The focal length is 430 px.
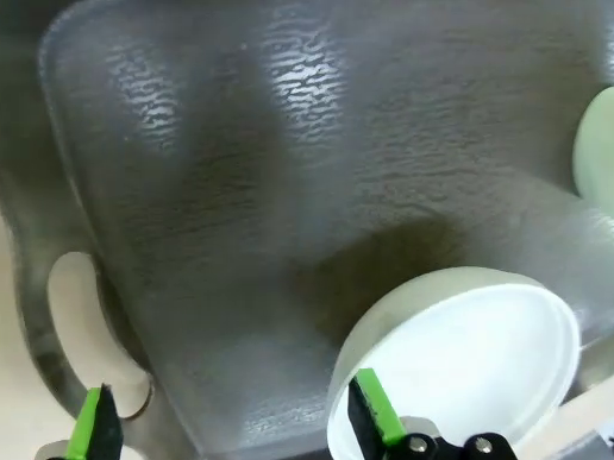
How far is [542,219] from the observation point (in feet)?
0.65

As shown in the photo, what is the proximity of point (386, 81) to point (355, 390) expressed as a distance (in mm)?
109

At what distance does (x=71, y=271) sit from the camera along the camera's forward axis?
148 millimetres

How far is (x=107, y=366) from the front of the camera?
6.78 inches

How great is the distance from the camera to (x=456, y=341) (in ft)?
0.59

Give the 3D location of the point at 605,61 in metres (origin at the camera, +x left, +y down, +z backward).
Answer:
(-0.151, -0.085, -0.169)

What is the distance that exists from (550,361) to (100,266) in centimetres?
19.6

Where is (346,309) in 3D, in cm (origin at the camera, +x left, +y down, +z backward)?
(-1.8, 3.6, -19.3)

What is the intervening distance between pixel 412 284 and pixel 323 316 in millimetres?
49

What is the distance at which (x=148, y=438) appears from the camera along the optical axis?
181 millimetres

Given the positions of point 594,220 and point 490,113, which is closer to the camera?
point 490,113

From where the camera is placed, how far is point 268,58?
0.458 ft

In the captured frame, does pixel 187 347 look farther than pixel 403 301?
Yes

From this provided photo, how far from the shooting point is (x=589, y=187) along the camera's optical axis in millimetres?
192

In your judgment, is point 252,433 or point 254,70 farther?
point 252,433

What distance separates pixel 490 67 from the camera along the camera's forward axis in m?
0.16

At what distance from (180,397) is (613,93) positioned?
26.7 cm

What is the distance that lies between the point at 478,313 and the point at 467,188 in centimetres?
5.4

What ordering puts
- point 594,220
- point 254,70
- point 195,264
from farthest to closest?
point 594,220 > point 195,264 > point 254,70

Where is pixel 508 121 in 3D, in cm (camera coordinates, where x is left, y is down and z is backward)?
(-8.8, -4.7, -17.0)

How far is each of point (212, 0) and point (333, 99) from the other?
5.5 centimetres

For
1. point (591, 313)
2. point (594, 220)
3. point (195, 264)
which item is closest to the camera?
point (195, 264)

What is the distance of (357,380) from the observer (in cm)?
13.0
